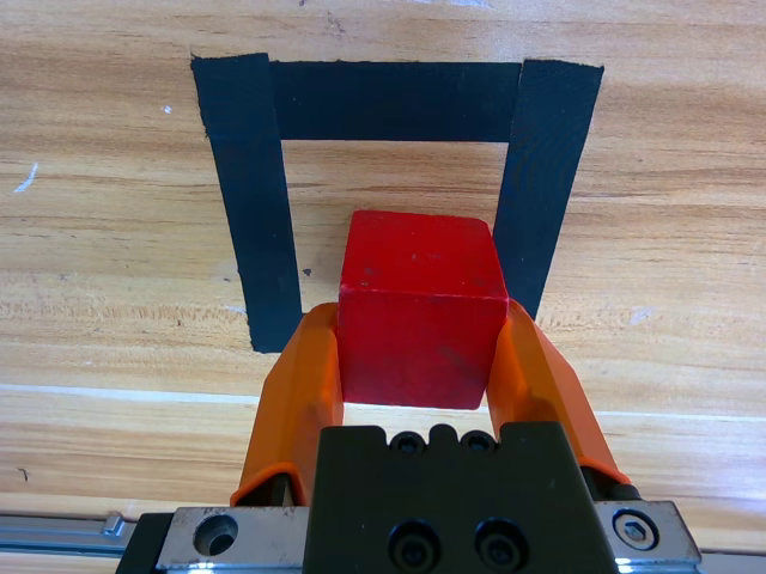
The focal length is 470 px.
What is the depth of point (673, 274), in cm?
15.0
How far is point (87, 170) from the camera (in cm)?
13.8
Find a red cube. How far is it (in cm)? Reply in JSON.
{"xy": [420, 306], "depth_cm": 11.5}
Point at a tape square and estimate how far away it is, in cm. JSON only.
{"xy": [250, 205], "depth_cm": 14.3}
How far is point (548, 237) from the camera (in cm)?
14.4
